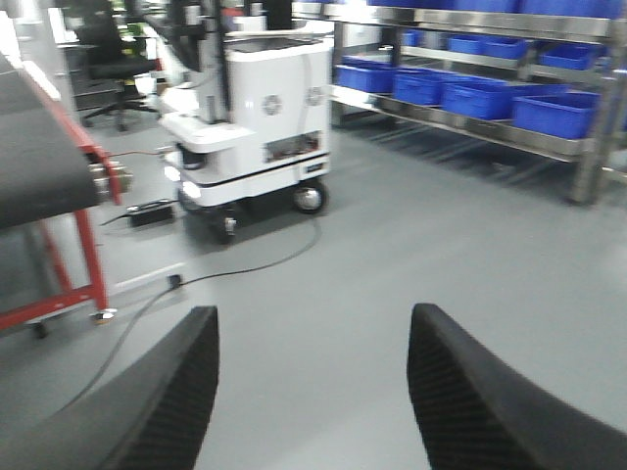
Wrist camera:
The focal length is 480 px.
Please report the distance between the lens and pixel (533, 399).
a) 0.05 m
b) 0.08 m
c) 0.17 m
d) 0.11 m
b)
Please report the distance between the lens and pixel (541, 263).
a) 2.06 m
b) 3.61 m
a)
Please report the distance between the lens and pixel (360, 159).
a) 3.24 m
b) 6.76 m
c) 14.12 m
a)
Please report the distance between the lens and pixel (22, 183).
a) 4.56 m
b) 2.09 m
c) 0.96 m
c)
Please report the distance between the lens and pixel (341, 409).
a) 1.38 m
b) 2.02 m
a)
